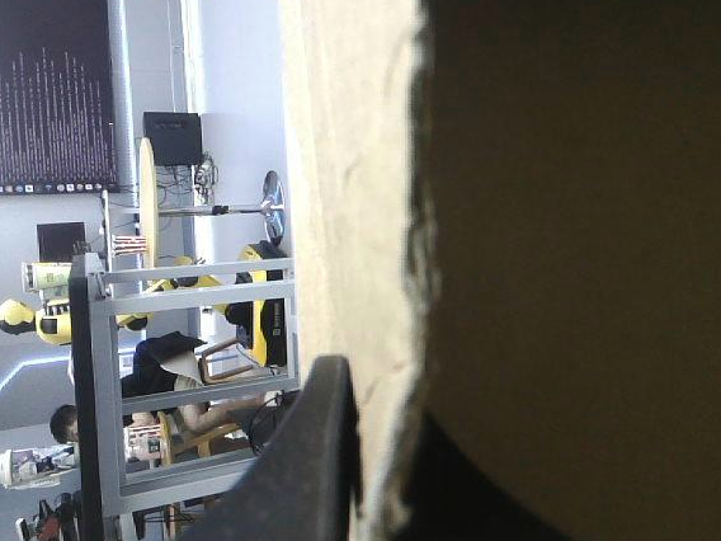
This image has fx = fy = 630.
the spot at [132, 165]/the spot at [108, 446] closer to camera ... The spot at [108, 446].
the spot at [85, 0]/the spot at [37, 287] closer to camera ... The spot at [37, 287].
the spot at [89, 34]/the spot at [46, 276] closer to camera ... The spot at [46, 276].
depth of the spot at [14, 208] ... 5.08 m.
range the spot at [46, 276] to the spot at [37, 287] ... 0.06 m.
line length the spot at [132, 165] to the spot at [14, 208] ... 0.98 m.
